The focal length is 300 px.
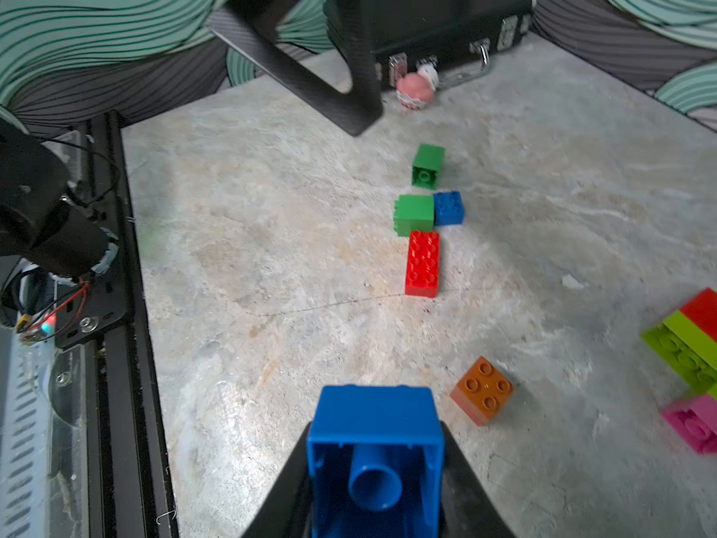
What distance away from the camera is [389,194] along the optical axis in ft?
1.249

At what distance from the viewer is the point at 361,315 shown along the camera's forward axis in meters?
0.305

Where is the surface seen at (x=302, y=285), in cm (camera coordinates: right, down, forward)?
(-5.9, 1.7, 32.7)

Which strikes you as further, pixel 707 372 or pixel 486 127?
pixel 486 127

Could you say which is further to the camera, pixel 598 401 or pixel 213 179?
pixel 213 179

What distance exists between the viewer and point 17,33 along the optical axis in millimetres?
435

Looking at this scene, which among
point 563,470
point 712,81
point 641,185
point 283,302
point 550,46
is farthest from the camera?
point 550,46

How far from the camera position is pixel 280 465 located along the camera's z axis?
248 mm

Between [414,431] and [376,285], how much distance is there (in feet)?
0.794

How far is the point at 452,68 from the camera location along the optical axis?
50.3 cm

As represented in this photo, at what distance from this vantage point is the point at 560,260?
0.317m

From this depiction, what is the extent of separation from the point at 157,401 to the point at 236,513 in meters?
0.120

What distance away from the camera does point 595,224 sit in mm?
336

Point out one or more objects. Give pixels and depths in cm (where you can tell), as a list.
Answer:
- orange brick (483,388): 23.4 cm
- blue lego brick (373,456)
- pink-and-white toy (415,88): 44.2 cm

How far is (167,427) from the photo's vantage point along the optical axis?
0.270m

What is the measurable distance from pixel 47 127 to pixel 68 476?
1.744ft

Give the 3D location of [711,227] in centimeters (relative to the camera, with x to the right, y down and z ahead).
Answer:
(39.4, -4.3, 32.2)

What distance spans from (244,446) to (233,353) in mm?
78
